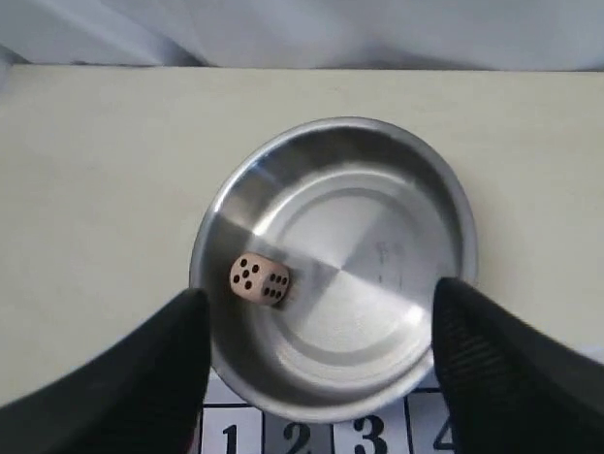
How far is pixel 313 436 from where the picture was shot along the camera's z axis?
0.948 ft

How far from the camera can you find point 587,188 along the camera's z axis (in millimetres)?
268

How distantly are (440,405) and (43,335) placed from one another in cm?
33.2

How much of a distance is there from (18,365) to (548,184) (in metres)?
0.431

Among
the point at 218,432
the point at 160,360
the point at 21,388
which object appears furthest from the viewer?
the point at 21,388

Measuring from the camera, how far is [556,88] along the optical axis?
0.294 m

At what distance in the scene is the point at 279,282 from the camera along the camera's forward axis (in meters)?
0.316

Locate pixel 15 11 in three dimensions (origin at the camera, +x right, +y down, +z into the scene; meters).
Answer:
(-0.277, -0.209, 0.458)

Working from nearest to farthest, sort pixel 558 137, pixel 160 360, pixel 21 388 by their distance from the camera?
1. pixel 160 360
2. pixel 558 137
3. pixel 21 388

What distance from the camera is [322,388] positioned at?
0.962 feet

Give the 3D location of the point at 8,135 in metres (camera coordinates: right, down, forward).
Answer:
(-0.337, -0.106, 0.550)

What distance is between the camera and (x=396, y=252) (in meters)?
0.303

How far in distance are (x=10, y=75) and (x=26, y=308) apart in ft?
1.084

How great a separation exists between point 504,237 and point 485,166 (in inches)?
1.87

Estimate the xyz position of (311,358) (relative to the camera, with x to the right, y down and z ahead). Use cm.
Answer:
(0.6, 8.2, 30.5)

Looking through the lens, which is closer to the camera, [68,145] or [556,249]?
[556,249]

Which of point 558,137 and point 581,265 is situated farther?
point 558,137

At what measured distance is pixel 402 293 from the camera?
294 mm

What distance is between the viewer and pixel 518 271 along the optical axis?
0.270 m

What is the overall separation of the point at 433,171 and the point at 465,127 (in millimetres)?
66

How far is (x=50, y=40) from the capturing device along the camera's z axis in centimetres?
49.5

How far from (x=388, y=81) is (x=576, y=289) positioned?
0.187 meters
